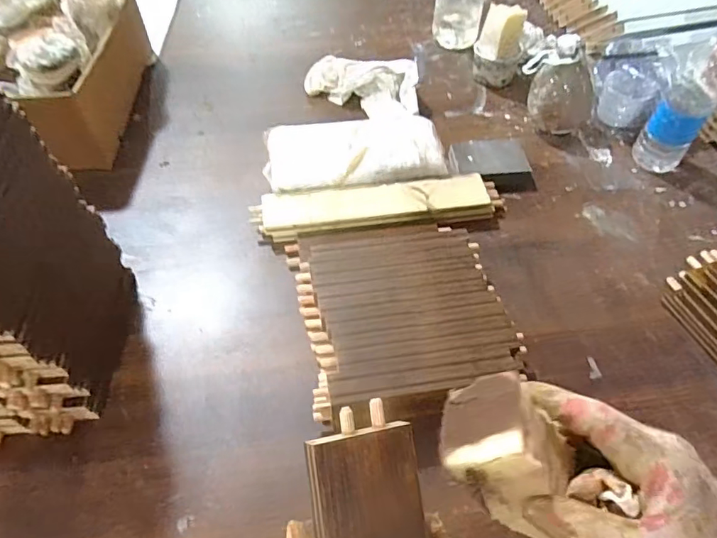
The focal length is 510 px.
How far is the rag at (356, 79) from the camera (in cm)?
79.1
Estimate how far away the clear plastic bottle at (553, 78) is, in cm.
74.9
